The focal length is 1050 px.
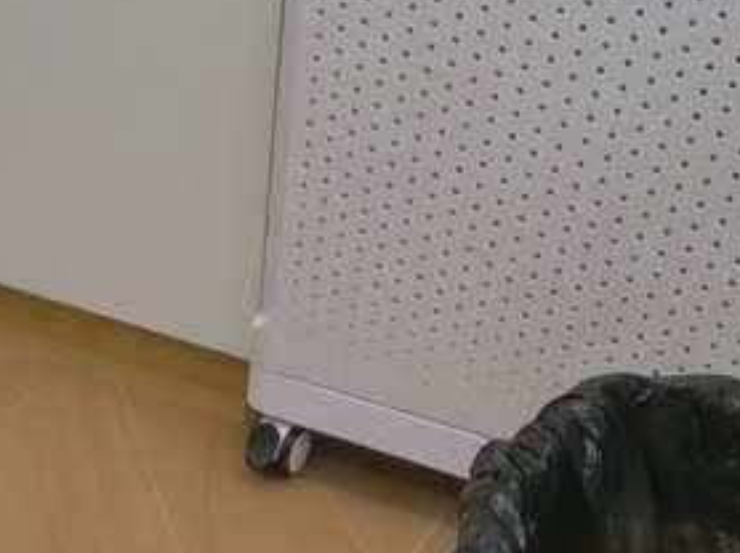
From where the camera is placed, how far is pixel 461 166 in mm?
758

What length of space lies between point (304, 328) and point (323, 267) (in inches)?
2.25

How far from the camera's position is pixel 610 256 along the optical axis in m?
0.735

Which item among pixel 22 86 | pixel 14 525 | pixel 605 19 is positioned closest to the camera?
pixel 605 19

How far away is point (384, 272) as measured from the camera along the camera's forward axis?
31.85 inches

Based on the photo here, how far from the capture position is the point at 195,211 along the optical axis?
0.918 metres

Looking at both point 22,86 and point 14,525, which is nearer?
point 14,525

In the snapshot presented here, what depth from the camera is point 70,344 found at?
1100 mm

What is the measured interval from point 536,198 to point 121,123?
380mm

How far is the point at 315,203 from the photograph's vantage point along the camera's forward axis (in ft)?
2.674

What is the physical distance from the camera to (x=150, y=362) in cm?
108.0

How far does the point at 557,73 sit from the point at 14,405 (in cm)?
58.5

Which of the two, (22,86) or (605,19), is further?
(22,86)

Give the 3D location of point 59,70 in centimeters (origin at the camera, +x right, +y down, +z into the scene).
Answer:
(-26.4, -17.4, 92.8)

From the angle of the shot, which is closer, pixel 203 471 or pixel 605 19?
pixel 605 19

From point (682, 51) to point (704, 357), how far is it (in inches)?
8.39

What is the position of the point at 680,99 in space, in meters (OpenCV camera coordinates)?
(0.202, -0.114, 0.685)

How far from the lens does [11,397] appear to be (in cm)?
98.6

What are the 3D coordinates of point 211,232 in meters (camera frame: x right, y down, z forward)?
(-0.135, -0.036, 0.919)

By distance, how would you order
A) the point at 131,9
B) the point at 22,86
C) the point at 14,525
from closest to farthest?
the point at 14,525 → the point at 131,9 → the point at 22,86

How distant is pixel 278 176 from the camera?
82.3cm

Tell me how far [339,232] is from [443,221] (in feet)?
0.281

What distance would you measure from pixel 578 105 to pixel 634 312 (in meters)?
0.151
